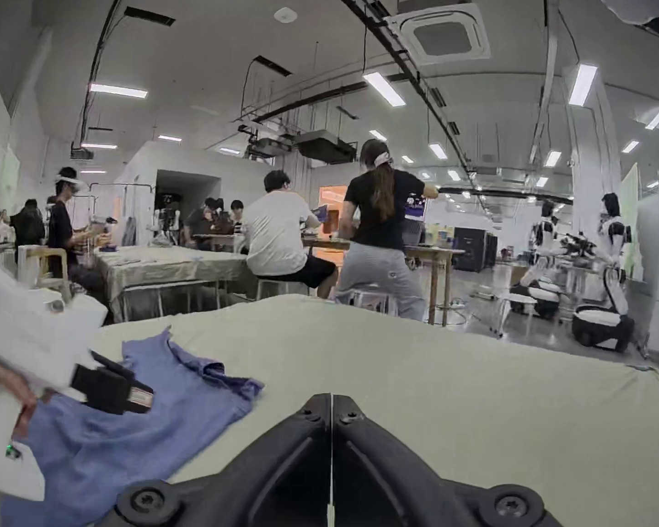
the depth at pixel (432, 249)? 158 cm
the depth at pixel (231, 319)? 84 cm
the depth at pixel (465, 199)? 744 cm
the depth at pixel (387, 70)? 420 cm
the depth at pixel (301, 67)? 479 cm
the depth at pixel (176, 153)? 577 cm
Next, the distance between pixel (231, 319) and pixel (387, 70). 547 cm
